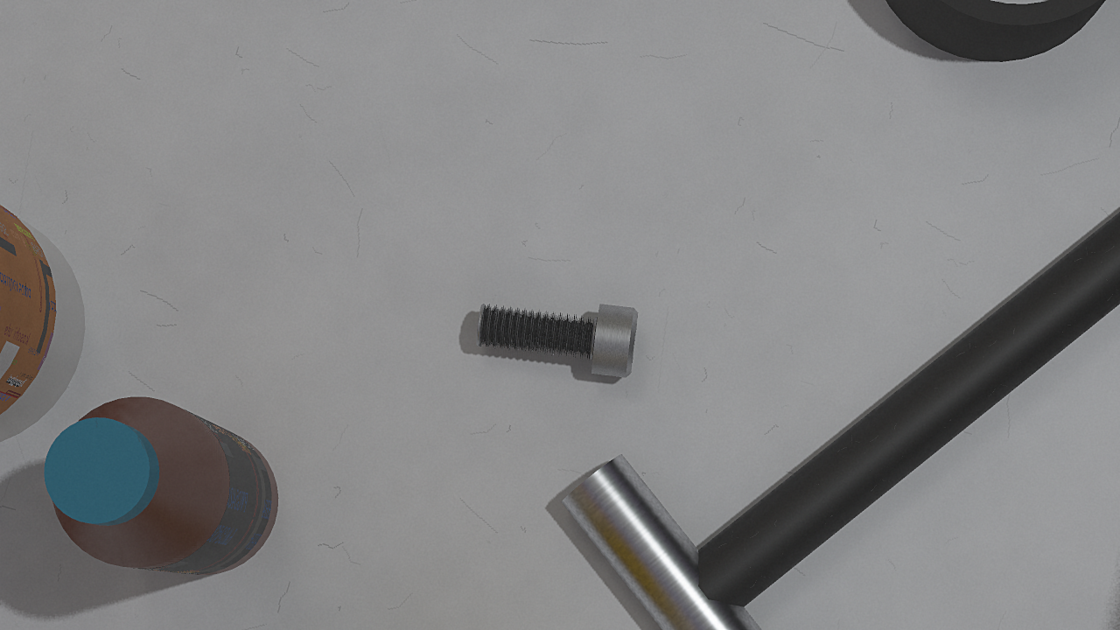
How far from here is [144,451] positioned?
600mm

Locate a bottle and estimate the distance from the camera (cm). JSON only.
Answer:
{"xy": [160, 489], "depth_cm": 61.9}

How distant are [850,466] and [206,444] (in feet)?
0.731

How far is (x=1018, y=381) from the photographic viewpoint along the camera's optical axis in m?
0.736

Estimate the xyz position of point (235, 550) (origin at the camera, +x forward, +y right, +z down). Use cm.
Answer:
(71.6, -10.9, 7.9)

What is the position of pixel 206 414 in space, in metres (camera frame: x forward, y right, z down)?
(0.762, -0.127, 0.036)

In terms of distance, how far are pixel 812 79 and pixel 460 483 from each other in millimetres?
194

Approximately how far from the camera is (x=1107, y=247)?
2.416ft

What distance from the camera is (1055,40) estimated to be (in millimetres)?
758

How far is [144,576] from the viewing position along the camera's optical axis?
2.474ft

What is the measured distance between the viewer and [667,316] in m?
0.762

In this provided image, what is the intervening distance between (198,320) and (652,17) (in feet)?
0.651

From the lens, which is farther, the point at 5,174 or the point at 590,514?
the point at 5,174

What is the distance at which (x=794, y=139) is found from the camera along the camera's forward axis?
77.0 cm

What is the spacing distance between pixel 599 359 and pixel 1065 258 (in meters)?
0.167

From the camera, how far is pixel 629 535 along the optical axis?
725 millimetres
